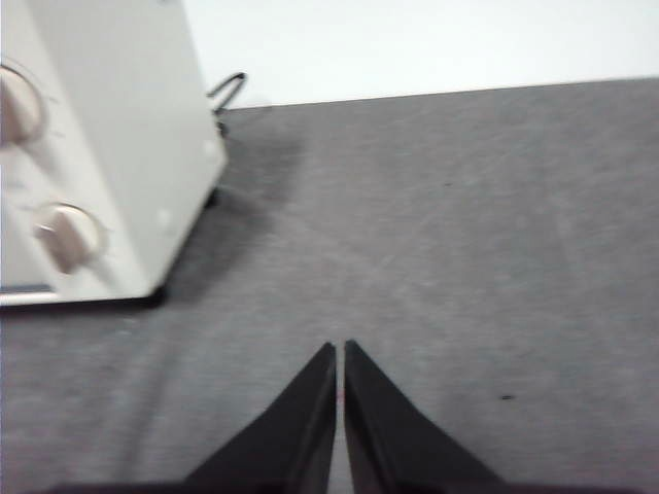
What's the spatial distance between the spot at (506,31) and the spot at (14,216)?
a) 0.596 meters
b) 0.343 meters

a) 0.596 meters

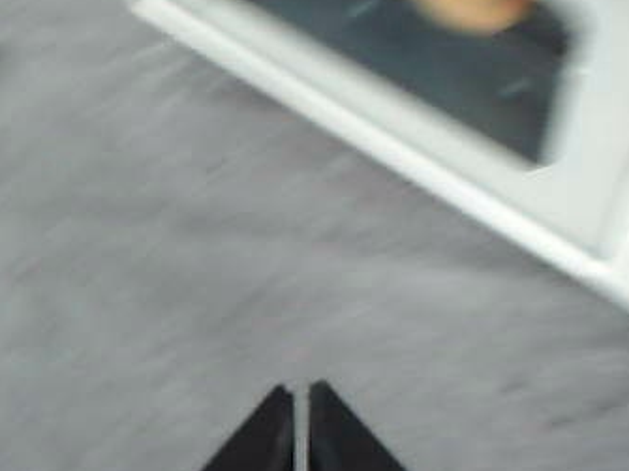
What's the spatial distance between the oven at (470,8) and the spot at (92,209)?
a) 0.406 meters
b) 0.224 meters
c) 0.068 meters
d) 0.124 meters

b) 0.224 meters

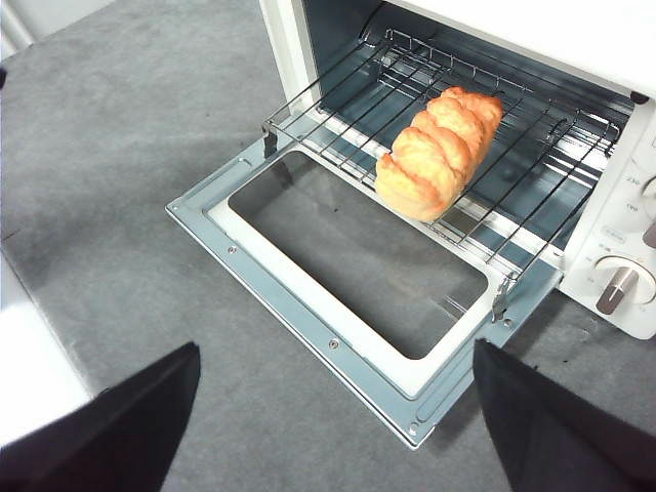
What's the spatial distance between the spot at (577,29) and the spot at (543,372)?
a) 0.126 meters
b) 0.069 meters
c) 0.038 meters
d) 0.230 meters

d) 0.230 meters

